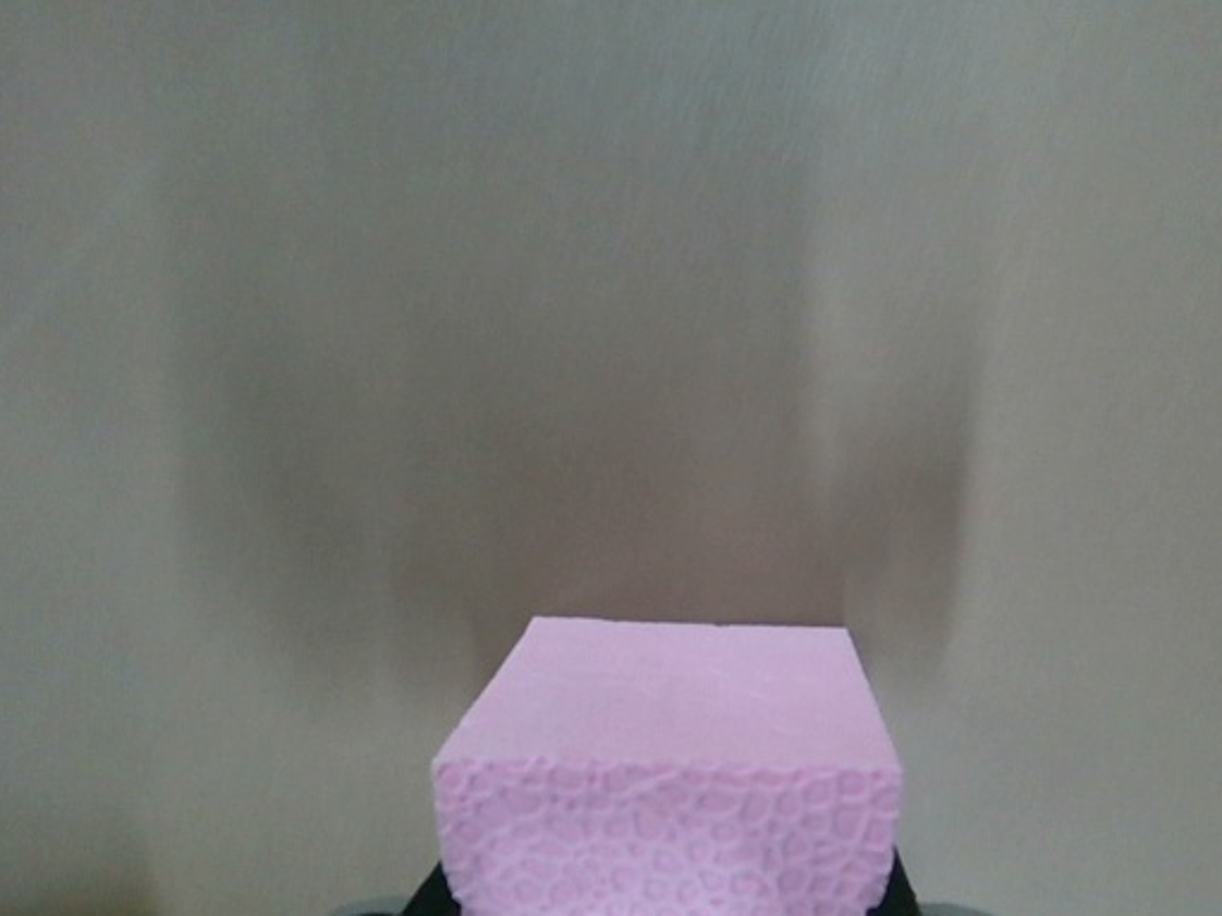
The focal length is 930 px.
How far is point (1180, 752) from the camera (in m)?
0.187
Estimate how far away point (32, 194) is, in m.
0.157
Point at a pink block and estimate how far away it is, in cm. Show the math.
Pixel: (668, 800)
Endpoints: (443, 859), (888, 859)
Span in pixels = 888 − 443 = 445 px
Real span ≈ 5.8 cm
Depth = focal length × real span ÷ span in pixels = 930 × 5.8 ÷ 445 = 12.1 cm
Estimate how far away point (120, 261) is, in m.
0.160
